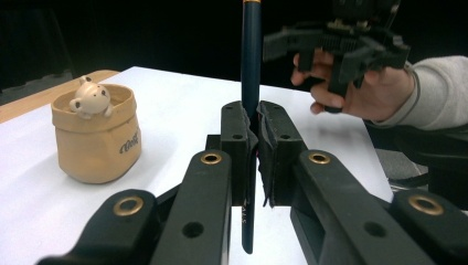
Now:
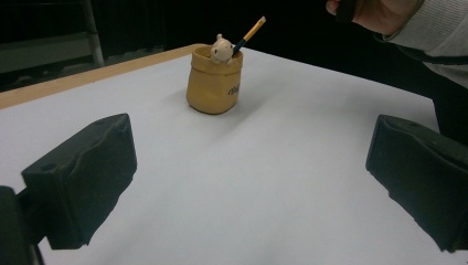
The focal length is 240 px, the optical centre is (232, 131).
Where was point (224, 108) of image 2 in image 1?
[119, 172]
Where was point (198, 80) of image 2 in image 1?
[68, 143]
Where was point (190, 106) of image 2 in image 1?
[70, 177]
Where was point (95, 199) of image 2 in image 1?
on the gripper
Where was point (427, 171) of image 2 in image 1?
on the gripper
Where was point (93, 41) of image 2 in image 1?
out of view
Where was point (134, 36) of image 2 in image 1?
[34, 62]
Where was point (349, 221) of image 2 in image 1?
out of view
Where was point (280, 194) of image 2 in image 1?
out of view
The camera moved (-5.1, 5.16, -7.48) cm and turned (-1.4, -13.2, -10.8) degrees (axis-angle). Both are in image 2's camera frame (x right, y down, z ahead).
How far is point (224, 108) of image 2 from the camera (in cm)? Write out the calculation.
Match in image 1: (119, 172)
Lens distortion: small
Corrected for the turn = (119, 172) rotated by (1.4, 13.2, 10.8) degrees = (176, 148)
Disparity in x = 176 - 224 = -48 px
Pixels from centre = 176 - 232 = -56 px
Depth = (focal length * move right - pixels from centre * move ahead) / disparity = (240 * (-5.1) - (-56) * (-7.48)) / (-48) = (-1224 - 418.88) / (-48) = -1642.88 / (-48) = 34.2 cm
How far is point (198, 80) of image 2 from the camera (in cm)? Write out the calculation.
Match in image 1: (68, 143)
Lens distortion: small
Corrected for the turn = (68, 143) rotated by (1.4, 13.2, 10.8) degrees = (140, 114)
Disparity in x = 140 - 198 = -58 px
Pixels from centre = 140 - 232 = -92 px
Depth = (focal length * move right - pixels from centre * move ahead) / disparity = (240 * (-5.1) - (-92) * (-7.48)) / (-58) = (-1224 - 688.16) / (-58) = -1912.16 / (-58) = 33.0 cm
